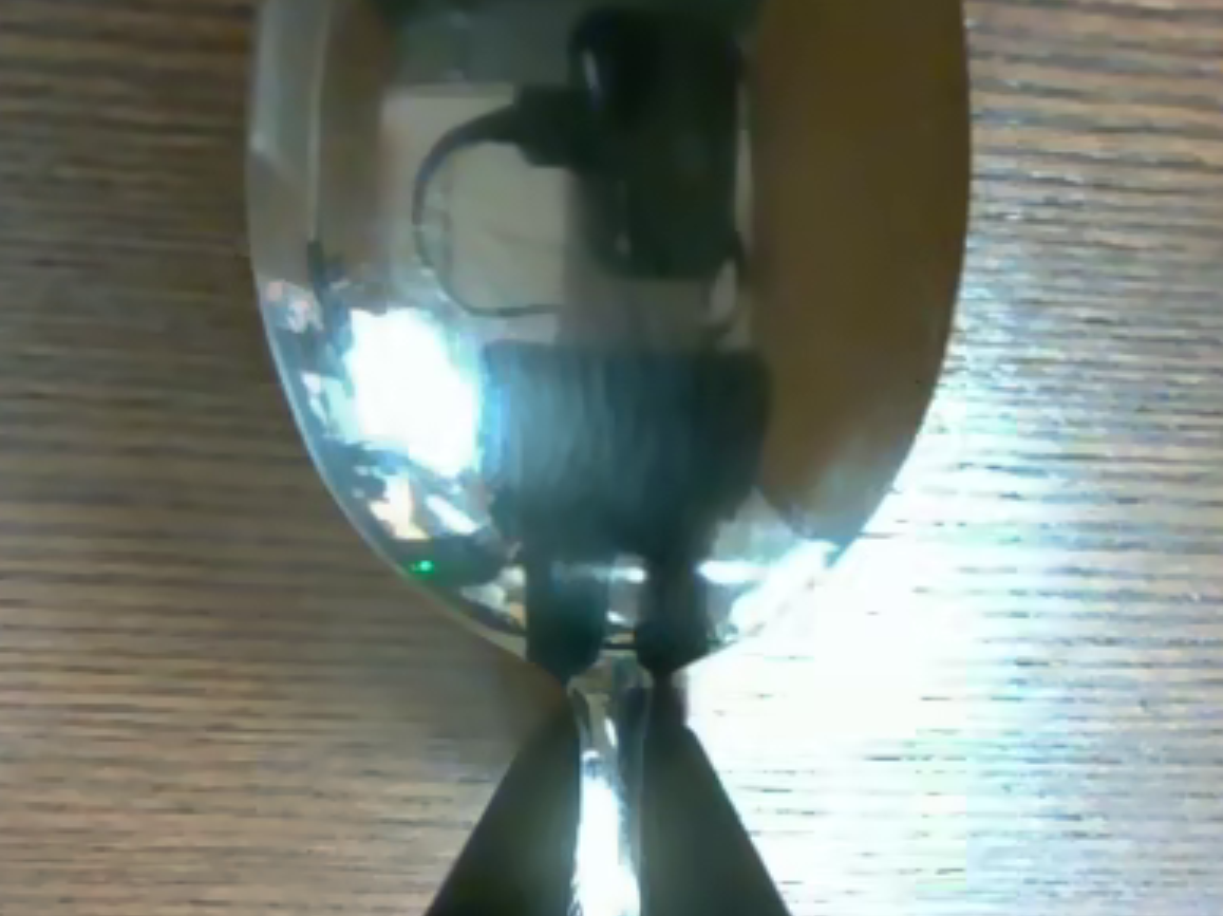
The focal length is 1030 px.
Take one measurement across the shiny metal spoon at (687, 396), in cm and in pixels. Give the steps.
Real size ≈ 4.4 cm
Edge pixels: (293, 396), (926, 396)
Size in the image = 926 - 293 = 633 px
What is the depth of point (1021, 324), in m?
0.076
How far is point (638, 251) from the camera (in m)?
0.066
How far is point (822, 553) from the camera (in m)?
0.077
